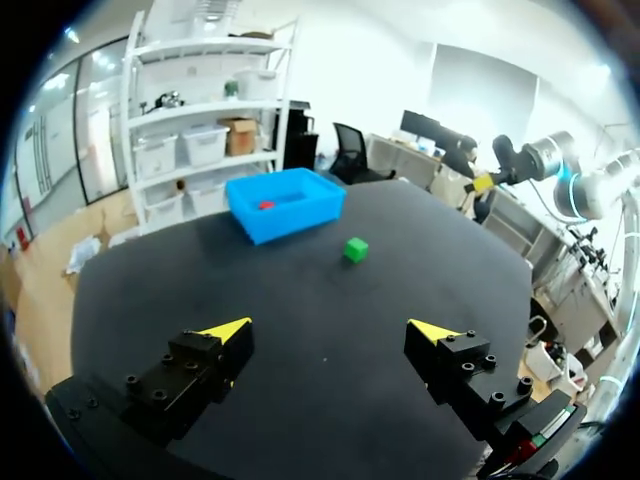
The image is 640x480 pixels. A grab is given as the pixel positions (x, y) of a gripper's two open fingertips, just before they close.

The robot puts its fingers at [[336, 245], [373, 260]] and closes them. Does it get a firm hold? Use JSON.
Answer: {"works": true}

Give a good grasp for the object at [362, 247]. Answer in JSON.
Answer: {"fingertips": [[341, 252], [368, 254]]}

